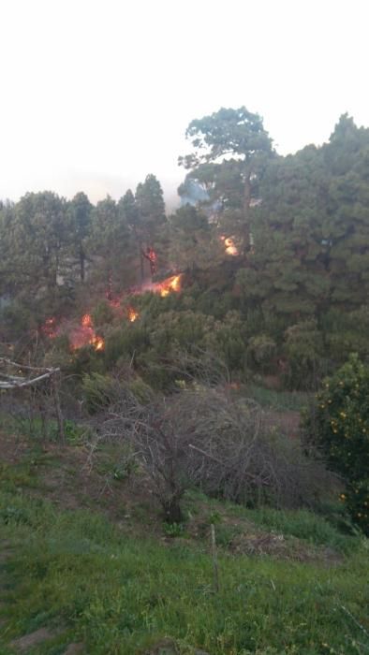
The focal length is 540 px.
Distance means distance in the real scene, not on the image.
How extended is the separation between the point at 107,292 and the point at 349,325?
47.5ft

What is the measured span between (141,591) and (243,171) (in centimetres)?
2361

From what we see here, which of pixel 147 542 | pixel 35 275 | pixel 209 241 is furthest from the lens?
pixel 35 275

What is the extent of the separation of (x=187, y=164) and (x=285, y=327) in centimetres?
1097

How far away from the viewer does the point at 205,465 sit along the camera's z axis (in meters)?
7.79

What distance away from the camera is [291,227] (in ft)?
74.5

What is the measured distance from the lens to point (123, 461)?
6305 millimetres

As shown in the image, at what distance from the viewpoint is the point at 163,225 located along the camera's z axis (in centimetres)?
2884

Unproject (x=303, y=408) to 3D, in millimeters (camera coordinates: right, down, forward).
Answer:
(2451, 1663, 11055)

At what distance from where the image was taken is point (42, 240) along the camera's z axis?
101 ft

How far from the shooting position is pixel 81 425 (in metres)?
8.87

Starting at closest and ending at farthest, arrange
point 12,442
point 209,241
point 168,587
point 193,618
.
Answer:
point 193,618 < point 168,587 < point 12,442 < point 209,241

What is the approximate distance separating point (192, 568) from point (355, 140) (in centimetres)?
2262

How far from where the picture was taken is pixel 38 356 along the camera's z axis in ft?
38.8

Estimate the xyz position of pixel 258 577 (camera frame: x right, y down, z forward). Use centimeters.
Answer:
(58, 198, 425)

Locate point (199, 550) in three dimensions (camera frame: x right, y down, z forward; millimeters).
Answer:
(147, 2258, 5445)

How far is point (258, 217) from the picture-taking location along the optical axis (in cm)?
2312

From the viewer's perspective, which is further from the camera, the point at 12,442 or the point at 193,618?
the point at 12,442

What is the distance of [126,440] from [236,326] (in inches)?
587

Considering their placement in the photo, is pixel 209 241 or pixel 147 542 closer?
pixel 147 542

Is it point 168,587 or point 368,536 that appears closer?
point 168,587

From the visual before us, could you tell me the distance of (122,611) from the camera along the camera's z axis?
139 inches

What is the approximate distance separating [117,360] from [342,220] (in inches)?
416
